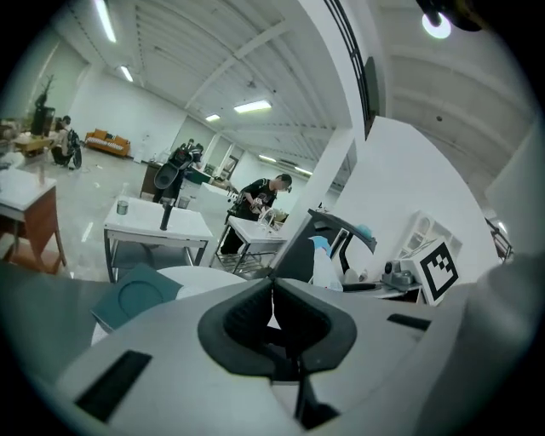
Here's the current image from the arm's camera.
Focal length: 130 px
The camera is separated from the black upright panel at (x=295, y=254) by 4.2 ft.
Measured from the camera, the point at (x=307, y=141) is 10.9 ft away.
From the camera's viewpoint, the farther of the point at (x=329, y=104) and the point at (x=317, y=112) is the point at (x=317, y=112).
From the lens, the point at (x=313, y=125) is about 8.1 ft away.
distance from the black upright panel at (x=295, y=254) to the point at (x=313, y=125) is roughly 9.1 ft
